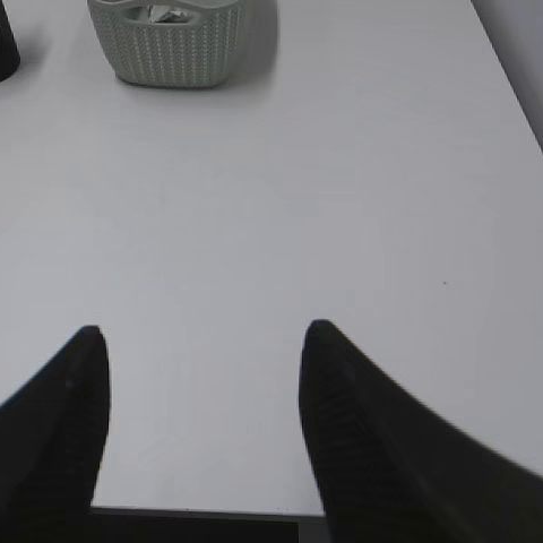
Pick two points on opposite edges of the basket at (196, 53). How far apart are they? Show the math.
Actual size ≈ 13.0 cm
Edges: (101, 44), (244, 44)
Apparent size = 244 − 101 = 143 px
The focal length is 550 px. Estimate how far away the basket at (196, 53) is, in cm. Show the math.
Depth = focal length × actual size ÷ apparent size = 550 × 13.0 ÷ 143 = 50.0 cm
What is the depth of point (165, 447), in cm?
32.0
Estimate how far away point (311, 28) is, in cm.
58.7
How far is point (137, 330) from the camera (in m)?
0.367
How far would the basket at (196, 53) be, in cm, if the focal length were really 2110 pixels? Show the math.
Depth = focal length × actual size ÷ apparent size = 2110 × 13.0 ÷ 143 = 191.8 cm
